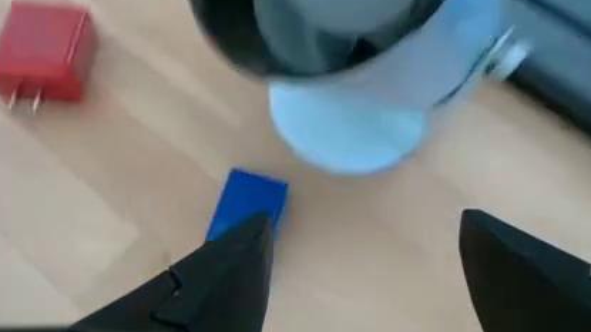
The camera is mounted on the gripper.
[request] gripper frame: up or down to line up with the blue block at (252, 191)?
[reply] down
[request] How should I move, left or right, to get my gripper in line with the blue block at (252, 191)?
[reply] left
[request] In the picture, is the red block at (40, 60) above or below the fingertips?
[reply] above
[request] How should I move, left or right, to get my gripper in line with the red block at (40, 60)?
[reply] left
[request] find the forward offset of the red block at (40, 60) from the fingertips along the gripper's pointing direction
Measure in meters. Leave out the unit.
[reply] 0.170
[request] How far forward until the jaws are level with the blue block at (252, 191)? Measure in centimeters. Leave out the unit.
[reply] 14.0
